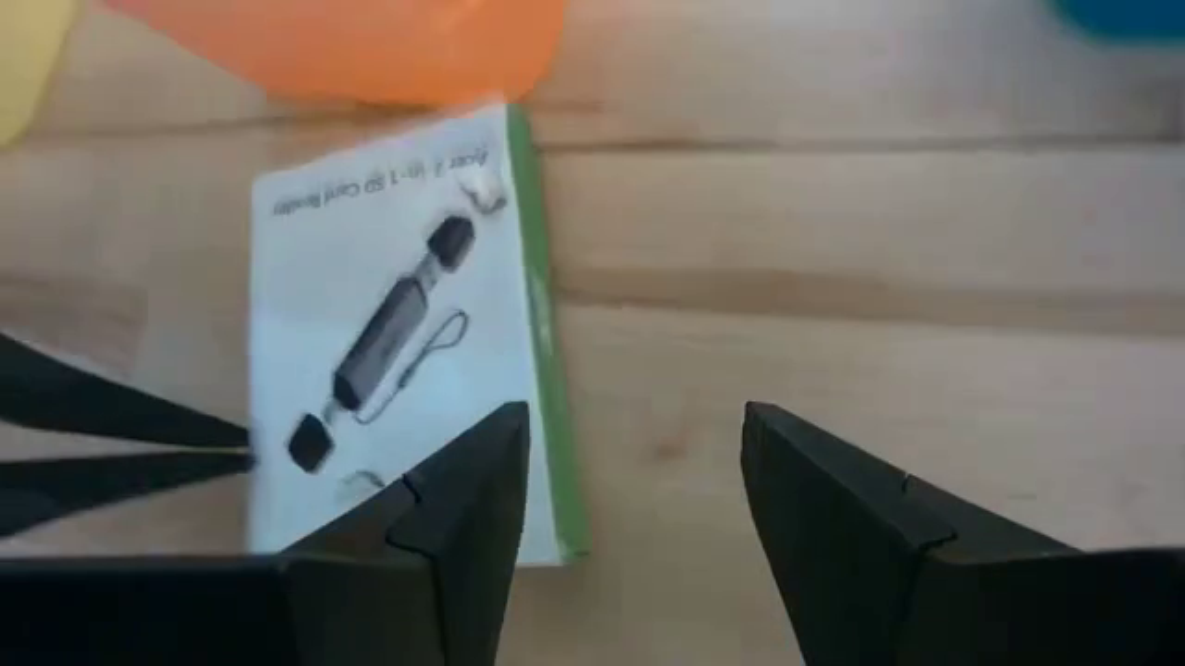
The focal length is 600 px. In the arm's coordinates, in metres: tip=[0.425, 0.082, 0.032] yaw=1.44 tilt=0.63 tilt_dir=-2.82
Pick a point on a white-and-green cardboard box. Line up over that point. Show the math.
White-and-green cardboard box: pixel (413, 209)
Going straight down, the gripper lands at: (681, 441)
Error right in the image ~ -0.069 m
Error up in the image ~ 0.063 m
Image right, in the arm's axes = (cos(yaw), sin(yaw)) = (cos(1.44), sin(1.44)) = (0.130, 0.991)
Image up, in the arm's axes = (-sin(yaw), cos(yaw)) = (-0.991, 0.130)
Move = error right * image right + error up * image up = -0.069 * (0.130, 0.991) + 0.063 * (-0.991, 0.130) = (-0.071, -0.060) m
New position = tip + move = (0.425, 0.082) + (-0.071, -0.060) = (0.354, 0.022) m
Length of the move = sqrt((-0.071)**2 + (-0.060)**2) = 0.093 m
Lined up before moving (within 0.02 m)? 0.093 >= 0.02, so no
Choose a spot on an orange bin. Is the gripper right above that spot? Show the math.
Orange bin: pixel (400, 52)
Going straight down, the gripper lands at: (681, 441)
Error right in the image ~ -0.067 m
Error up in the image ~ 0.100 m
Image right, in the arm's axes = (cos(yaw), sin(yaw)) = (cos(1.44), sin(1.44)) = (0.130, 0.991)
Image up, in the arm's axes = (-sin(yaw), cos(yaw)) = (-0.991, 0.130)
Move = error right * image right + error up * image up = -0.067 * (0.130, 0.991) + 0.100 * (-0.991, 0.130) = (-0.108, -0.053) m
New position = tip + move = (0.425, 0.082) + (-0.108, -0.053) = (0.317, 0.029) m
Length of the move = sqrt((-0.108)**2 + (-0.053)**2) = 0.120 m
Lined up (within 0.02 m)? 0.120 >= 0.02, so no
